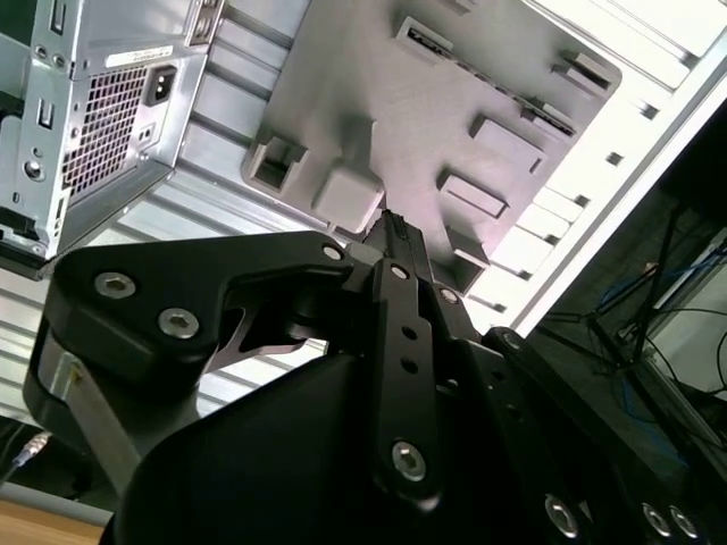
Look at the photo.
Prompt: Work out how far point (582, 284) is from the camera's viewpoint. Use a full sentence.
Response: The depth of point (582, 284) is 1.329 m.

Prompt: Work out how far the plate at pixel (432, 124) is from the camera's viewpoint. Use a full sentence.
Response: The depth of the plate at pixel (432, 124) is 0.335 m.

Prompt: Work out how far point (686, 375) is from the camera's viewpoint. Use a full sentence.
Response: The depth of point (686, 375) is 1.321 m.

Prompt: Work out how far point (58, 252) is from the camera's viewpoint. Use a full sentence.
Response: The depth of point (58, 252) is 0.223 m.

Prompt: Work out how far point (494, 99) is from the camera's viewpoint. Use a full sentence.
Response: The depth of point (494, 99) is 0.325 m.

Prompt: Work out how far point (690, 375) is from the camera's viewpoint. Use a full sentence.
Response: The depth of point (690, 375) is 1.321 m.

